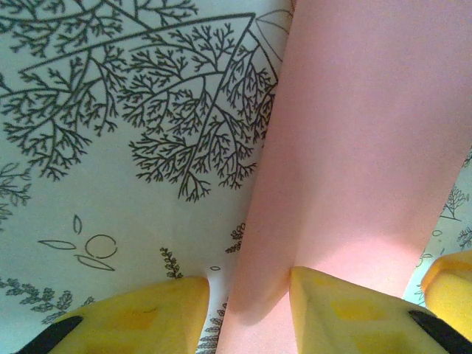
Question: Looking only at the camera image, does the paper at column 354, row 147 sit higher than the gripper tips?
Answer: Yes.

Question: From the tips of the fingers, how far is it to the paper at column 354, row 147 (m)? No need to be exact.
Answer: 0.06 meters, roughly.

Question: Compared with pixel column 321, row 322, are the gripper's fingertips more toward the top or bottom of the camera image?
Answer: The gripper's fingertips are closer to the top edge than pixel column 321, row 322.

